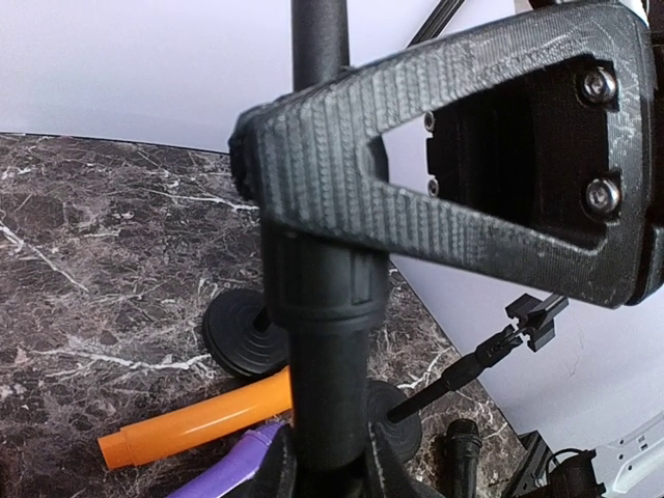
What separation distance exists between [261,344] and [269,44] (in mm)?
475

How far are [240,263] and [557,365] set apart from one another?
1.791 ft

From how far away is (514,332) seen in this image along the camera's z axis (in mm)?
268

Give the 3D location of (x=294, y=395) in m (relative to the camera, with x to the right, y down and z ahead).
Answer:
(-0.006, 0.029, 0.068)

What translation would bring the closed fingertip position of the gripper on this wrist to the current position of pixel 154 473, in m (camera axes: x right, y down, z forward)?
(-0.134, 0.119, 0.125)

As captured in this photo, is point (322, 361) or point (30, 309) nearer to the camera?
point (322, 361)

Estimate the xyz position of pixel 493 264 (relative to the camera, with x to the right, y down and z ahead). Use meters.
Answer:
(0.028, 0.002, 0.054)

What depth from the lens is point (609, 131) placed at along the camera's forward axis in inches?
1.82

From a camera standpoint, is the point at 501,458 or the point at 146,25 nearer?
the point at 146,25

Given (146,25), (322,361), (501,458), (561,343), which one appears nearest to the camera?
(322,361)

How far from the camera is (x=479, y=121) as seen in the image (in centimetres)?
8.6

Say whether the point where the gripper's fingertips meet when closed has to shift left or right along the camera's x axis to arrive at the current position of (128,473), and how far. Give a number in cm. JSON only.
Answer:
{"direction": "left", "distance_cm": 15.1}

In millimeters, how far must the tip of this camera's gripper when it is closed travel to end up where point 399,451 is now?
305

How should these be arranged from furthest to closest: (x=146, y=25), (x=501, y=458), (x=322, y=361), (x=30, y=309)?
(x=501, y=458), (x=146, y=25), (x=30, y=309), (x=322, y=361)

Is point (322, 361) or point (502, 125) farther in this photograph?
point (502, 125)

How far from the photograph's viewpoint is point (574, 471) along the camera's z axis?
0.29 m

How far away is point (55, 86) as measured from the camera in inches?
14.66

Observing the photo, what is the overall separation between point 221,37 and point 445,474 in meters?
0.69

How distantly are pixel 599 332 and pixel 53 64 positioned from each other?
0.92 metres

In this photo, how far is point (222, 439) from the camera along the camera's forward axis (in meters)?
0.27

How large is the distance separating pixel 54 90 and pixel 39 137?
71 millimetres

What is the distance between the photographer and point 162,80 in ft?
1.55

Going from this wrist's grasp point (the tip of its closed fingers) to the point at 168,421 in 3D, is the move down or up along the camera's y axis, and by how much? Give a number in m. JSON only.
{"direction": "down", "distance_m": 0.076}

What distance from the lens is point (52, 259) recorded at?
11.35 inches

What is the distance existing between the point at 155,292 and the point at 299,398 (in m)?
0.32

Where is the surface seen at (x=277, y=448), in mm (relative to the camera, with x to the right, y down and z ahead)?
(-11, 48, 76)

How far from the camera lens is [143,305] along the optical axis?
0.32m
